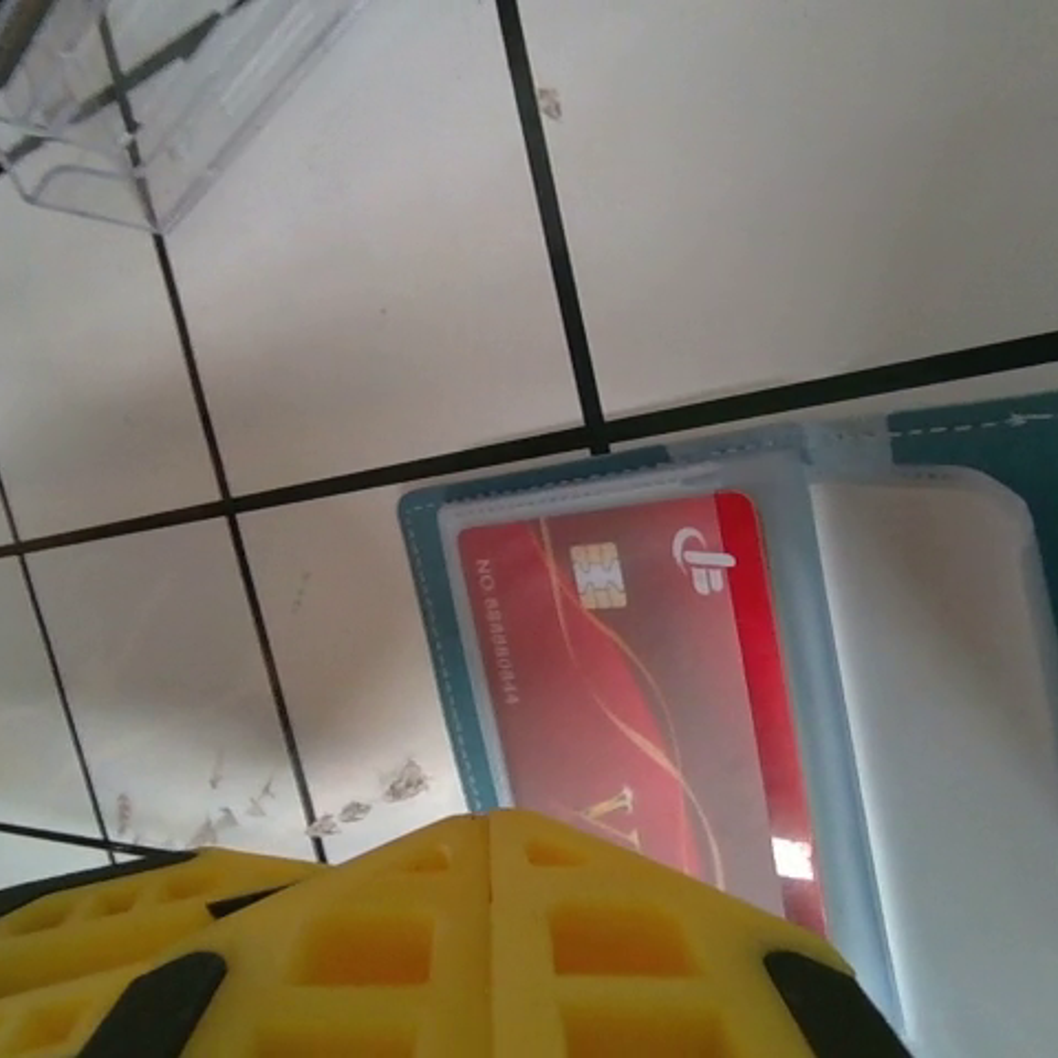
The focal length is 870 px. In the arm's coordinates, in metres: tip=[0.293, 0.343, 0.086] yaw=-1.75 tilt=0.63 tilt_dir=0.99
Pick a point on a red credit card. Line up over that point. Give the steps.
Red credit card: pixel (627, 622)
Where the gripper would land: (690, 679)
Error right in the picture ≈ -0.011 m
Error up in the picture ≈ 0.008 m
Picture right, in the arm's axes = (cos(yaw), sin(yaw)) = (cos(-1.75), sin(-1.75)) = (-0.178, -0.984)
Picture up, in the arm's axes = (-sin(yaw), cos(yaw)) = (0.984, -0.178)
Move = error right * picture right + error up * picture up = -0.011 * (-0.178, -0.984) + 0.008 * (0.984, -0.178) = (0.010, 0.009) m
Goal = tip + move = (0.293, 0.343) + (0.010, 0.009) = (0.303, 0.352) m
Distance to move = sqrt(0.010^2 + 0.009^2) = 0.013 m
Lined up before moving (within 0.02 m)? 0.013 < 0.02, so yes
